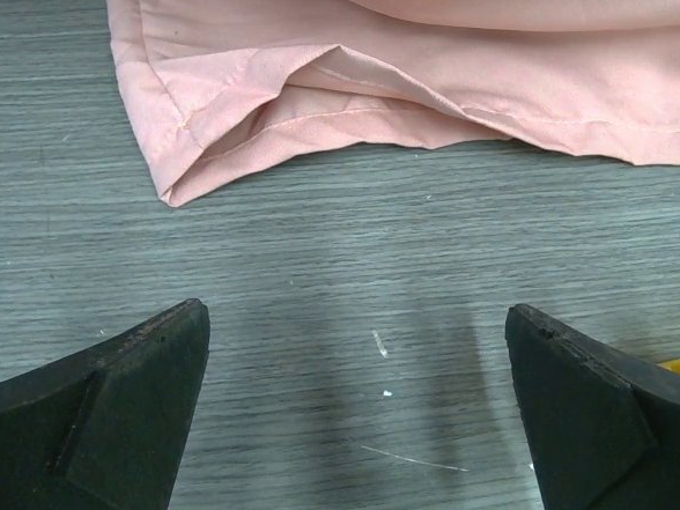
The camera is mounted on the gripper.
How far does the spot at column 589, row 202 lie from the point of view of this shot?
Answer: Around 20.1 cm
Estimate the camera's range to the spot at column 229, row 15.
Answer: Around 22.2 cm
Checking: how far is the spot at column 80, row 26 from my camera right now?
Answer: Around 23.1 cm
